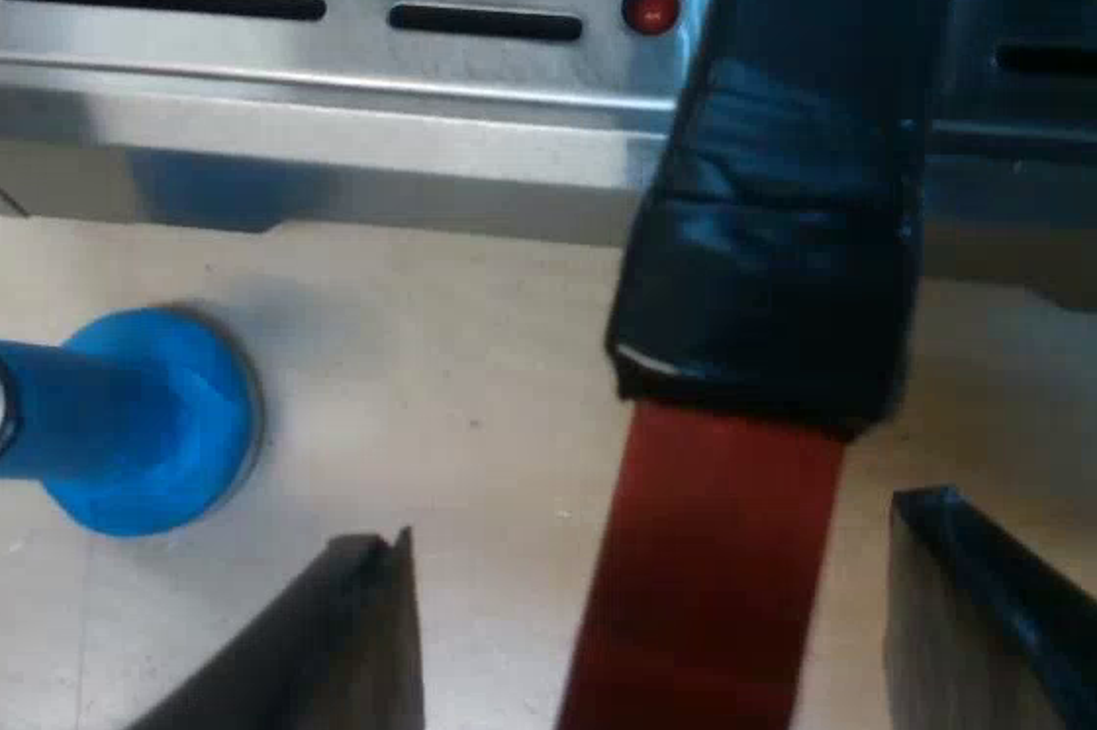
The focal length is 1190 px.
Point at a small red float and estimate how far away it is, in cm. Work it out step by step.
Pixel: (651, 4)
Opposite edges: (621, 5), (680, 5)
Span in pixels = 680 - 621 = 59 px
Real span ~ 1.1 cm
Distance from the camera = focal length * real span / span in pixels = 1190 * 1.1 / 59 = 22.2 cm
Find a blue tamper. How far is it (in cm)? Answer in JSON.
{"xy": [132, 415], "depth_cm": 24.3}
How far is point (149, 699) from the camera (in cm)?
27.0
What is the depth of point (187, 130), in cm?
22.9
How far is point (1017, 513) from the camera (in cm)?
25.5
